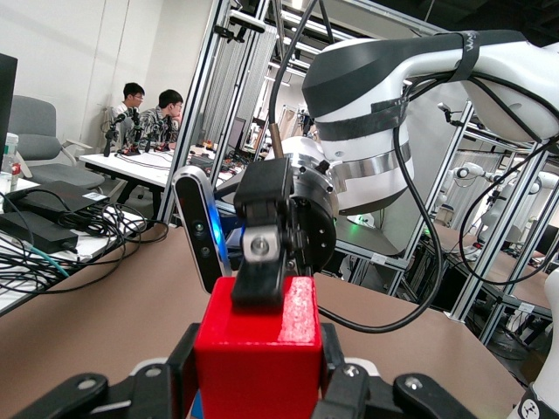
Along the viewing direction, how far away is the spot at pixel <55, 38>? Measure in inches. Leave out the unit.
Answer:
96.7
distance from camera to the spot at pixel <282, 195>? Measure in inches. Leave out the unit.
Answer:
6.2
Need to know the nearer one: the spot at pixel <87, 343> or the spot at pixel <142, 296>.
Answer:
spot at pixel <87, 343>
